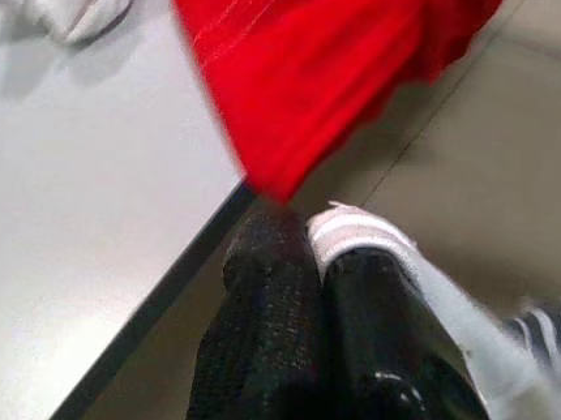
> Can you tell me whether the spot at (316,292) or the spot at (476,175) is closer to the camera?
The spot at (316,292).
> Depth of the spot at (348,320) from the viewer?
0.066 meters.
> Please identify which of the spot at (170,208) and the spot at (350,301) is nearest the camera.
The spot at (350,301).
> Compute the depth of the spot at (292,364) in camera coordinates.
0.061 meters.
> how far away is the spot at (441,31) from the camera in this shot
0.235 meters.
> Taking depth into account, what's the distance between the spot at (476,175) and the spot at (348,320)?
0.948 meters.
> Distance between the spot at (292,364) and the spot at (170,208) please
0.171 meters.
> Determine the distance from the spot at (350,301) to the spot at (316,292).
0.007 meters.
